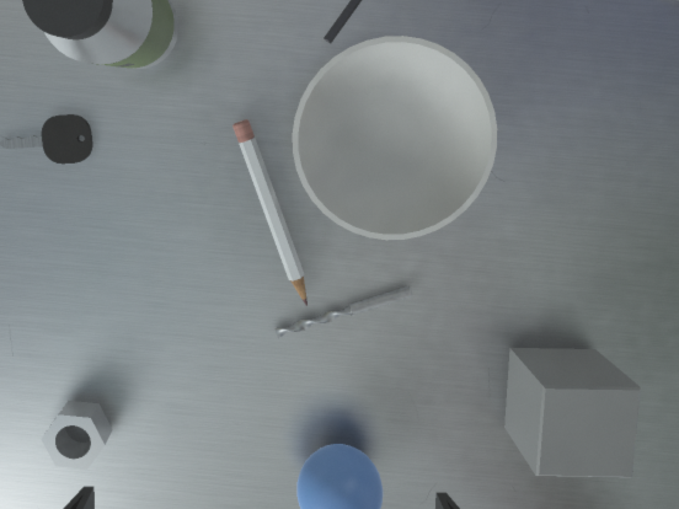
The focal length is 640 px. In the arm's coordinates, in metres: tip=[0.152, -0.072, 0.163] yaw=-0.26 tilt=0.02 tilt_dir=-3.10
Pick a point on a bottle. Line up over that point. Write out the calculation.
Bottle: at (100, 10)
Going straight down, the gripper lands at: (276, 254)
Gap right in the image: about -0.067 m
Gap up in the image: about 0.122 m
Image right, in the arm's axes = (cos(yaw), sin(yaw)) = (cos(-0.26), sin(-0.26)) = (0.966, -0.257)
Image up, in the arm's axes = (-sin(yaw), cos(yaw)) = (0.257, 0.966)
Move = gap right * image right + gap up * image up = -0.067 * (0.966, -0.257) + 0.122 * (0.257, 0.966) = (-0.033, 0.135) m
Goal = tip + move = (0.152, -0.072) + (-0.033, 0.135) = (0.119, 0.063) m
Distance to move = sqrt((-0.033)^2 + 0.135^2) = 0.139 m
Lined up to begin with (within 0.02 m)? 0.139 >= 0.02, so no
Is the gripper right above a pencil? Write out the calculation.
Pencil: at (271, 205)
Going straight down, the gripper lands at: (276, 254)
Gap right in the image: about -0.004 m
Gap up in the image: about 0.030 m
Image right, in the arm's axes = (cos(yaw), sin(yaw)) = (cos(-0.26), sin(-0.26)) = (0.966, -0.257)
Image up, in the arm's axes = (-sin(yaw), cos(yaw)) = (0.257, 0.966)
Move = gap right * image right + gap up * image up = -0.004 * (0.966, -0.257) + 0.030 * (0.257, 0.966) = (0.004, 0.030) m
Goal = tip + move = (0.152, -0.072) + (0.004, 0.030) = (0.156, -0.042) m
Distance to move = sqrt(0.004^2 + 0.030^2) = 0.030 m
Lined up (within 0.02 m)? 0.030 >= 0.02, so no
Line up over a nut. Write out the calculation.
Nut: at (71, 448)
Going straight down, the gripper lands at: (276, 254)
Gap right in the image: about -0.118 m
Gap up in the image: about -0.119 m
Image right, in the arm's axes = (cos(yaw), sin(yaw)) = (cos(-0.26), sin(-0.26)) = (0.966, -0.257)
Image up, in the arm's axes = (-sin(yaw), cos(yaw)) = (0.257, 0.966)
Move = gap right * image right + gap up * image up = -0.118 * (0.966, -0.257) + (-0.119) * (0.257, 0.966) = (-0.145, -0.085) m
Goal = tip + move = (0.152, -0.072) + (-0.145, -0.085) = (0.007, -0.157) m
Distance to move = sqrt((-0.145)^2 + (-0.085)^2) = 0.168 m
Lined up to begin with (within 0.02 m)? 0.168 >= 0.02, so no
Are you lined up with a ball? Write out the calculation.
Ball: at (340, 480)
Going straight down, the gripper lands at: (276, 254)
Gap right in the image: about 0.037 m
Gap up in the image: about -0.112 m
Image right, in the arm's axes = (cos(yaw), sin(yaw)) = (cos(-0.26), sin(-0.26)) = (0.966, -0.257)
Image up, in the arm's axes = (-sin(yaw), cos(yaw)) = (0.257, 0.966)
Move = gap right * image right + gap up * image up = 0.037 * (0.966, -0.257) + (-0.112) * (0.257, 0.966) = (0.007, -0.118) m
Goal = tip + move = (0.152, -0.072) + (0.007, -0.118) = (0.159, -0.190) m
Distance to move = sqrt(0.007^2 + (-0.118)^2) = 0.118 m
Lined up (within 0.02 m)? 0.118 >= 0.02, so no
